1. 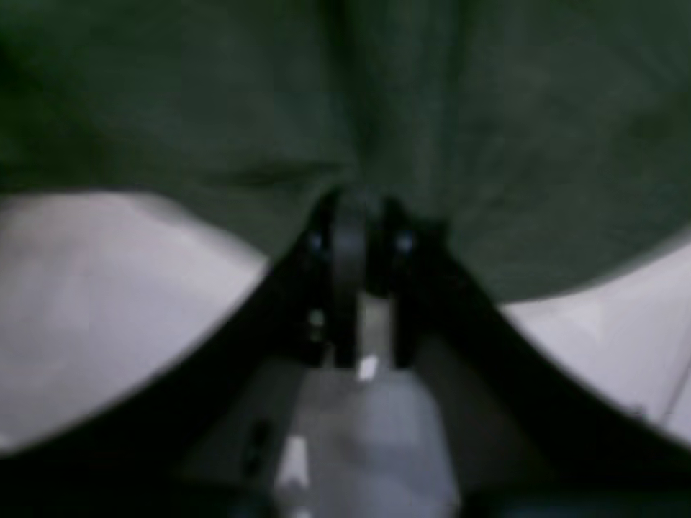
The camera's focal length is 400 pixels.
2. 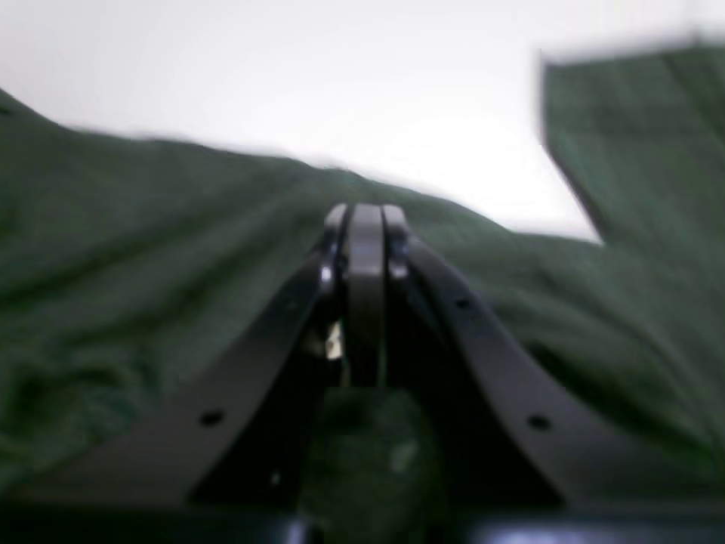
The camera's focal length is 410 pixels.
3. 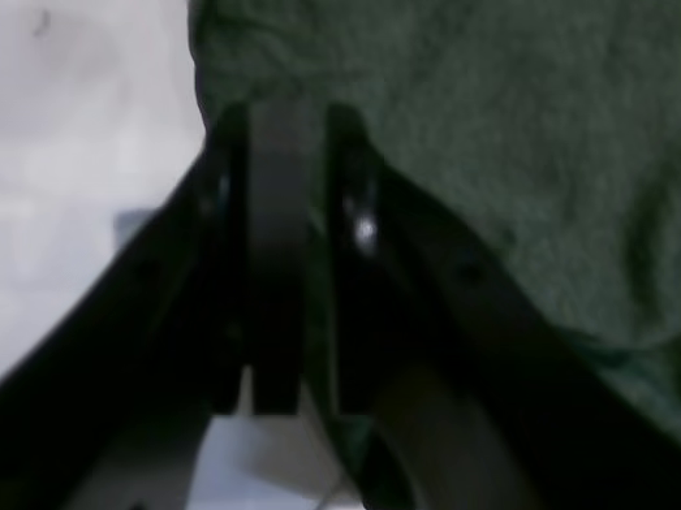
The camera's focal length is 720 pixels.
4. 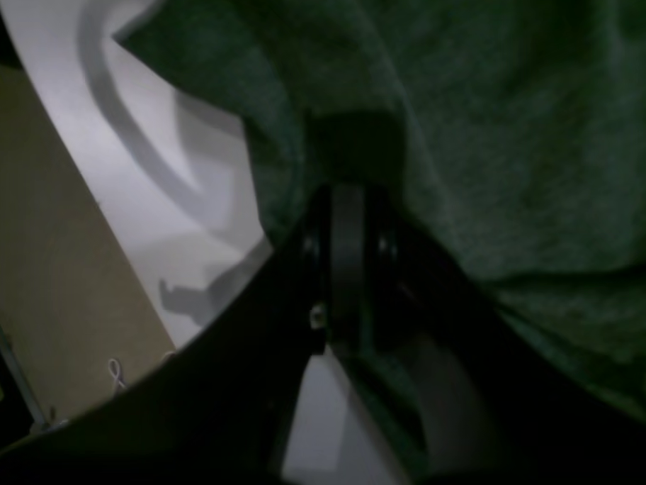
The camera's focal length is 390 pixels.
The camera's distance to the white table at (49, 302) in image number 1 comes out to 0.175 meters.
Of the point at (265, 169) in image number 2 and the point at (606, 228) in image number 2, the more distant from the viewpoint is the point at (265, 169) in image number 2.
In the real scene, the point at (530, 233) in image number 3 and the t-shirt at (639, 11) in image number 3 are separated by 0.064 meters, point to point.
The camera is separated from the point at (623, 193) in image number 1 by 0.117 meters.
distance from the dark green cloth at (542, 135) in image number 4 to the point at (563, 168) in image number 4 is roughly 0.012 meters
